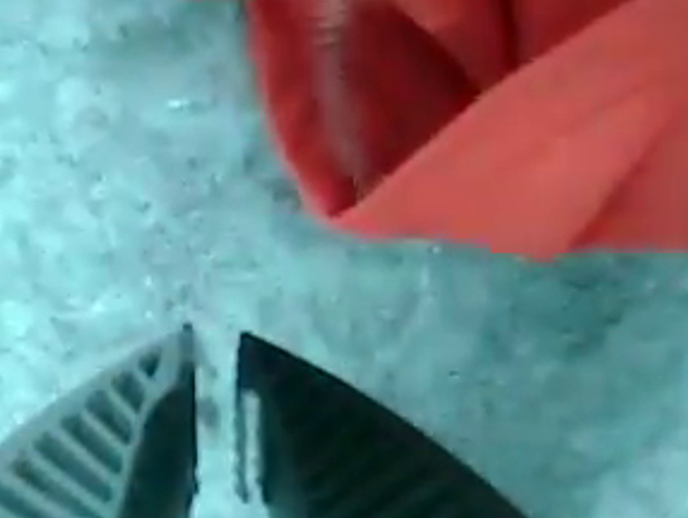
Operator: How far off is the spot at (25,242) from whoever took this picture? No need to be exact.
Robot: about 174 mm
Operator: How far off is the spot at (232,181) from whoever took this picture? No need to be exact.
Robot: about 171 mm
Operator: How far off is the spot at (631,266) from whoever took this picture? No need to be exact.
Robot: about 193 mm
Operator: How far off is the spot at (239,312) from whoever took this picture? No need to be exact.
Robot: about 187 mm
